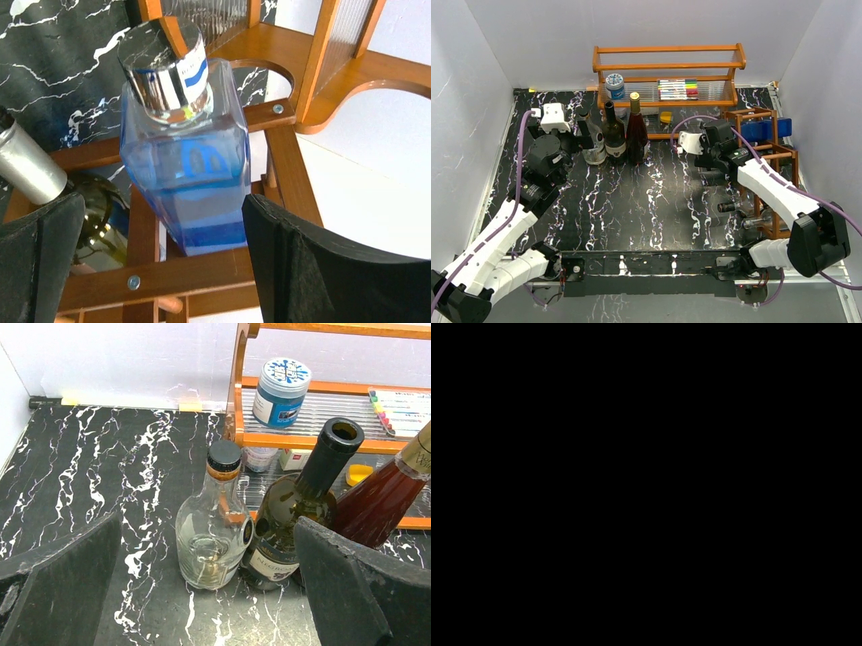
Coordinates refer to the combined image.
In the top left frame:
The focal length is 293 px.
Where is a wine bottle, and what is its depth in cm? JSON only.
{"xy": [31, 167], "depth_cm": 16.4}
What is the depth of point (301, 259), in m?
0.081
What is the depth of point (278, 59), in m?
0.323
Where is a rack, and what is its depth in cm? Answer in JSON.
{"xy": [287, 162], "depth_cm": 20.2}
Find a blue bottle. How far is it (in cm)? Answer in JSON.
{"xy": [189, 182], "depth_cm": 14.8}
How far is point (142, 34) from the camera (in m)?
0.117
